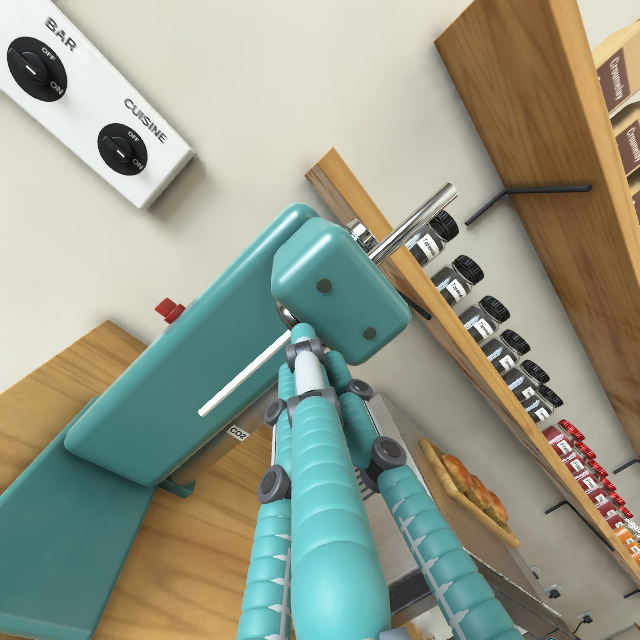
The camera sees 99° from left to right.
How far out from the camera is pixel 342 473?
0.061 metres

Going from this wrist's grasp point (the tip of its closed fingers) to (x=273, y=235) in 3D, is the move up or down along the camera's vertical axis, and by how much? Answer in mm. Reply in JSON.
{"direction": "up", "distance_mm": 113}

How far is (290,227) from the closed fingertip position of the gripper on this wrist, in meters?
0.154

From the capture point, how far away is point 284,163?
50.4 centimetres

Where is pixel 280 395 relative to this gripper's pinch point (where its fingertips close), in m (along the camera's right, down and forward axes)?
(-0.017, 0.015, -0.017)

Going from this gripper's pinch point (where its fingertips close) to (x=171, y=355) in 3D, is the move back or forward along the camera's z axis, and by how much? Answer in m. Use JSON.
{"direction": "forward", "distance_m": 0.130}

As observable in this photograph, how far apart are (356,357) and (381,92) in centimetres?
51.5

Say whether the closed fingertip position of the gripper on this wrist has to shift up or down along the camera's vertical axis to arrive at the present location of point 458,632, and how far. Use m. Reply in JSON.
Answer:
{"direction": "down", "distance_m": 0.055}

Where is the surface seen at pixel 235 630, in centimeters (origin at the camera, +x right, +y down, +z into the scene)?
(-11.6, 42.6, 37.4)

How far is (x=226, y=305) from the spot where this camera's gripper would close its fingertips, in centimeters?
15.5

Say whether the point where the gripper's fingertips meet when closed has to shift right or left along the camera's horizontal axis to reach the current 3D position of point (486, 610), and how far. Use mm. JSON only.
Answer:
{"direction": "right", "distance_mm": 50}

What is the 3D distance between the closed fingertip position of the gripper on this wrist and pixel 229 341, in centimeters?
16.4

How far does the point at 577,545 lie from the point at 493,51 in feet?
6.451

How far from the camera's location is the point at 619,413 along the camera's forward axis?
2.940 ft

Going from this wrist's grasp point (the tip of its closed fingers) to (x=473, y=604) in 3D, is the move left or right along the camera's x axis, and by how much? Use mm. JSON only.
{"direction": "right", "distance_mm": 48}

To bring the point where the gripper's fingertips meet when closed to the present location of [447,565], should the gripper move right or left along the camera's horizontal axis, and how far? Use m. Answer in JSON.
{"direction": "right", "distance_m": 0.044}

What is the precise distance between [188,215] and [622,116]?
75.9 cm

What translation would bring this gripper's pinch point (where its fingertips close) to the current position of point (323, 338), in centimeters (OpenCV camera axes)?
(0.9, -1.5, 2.5)

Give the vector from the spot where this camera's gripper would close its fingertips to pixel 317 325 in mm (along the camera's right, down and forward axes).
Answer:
(4, -25, 18)

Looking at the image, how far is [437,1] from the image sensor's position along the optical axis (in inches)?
17.35
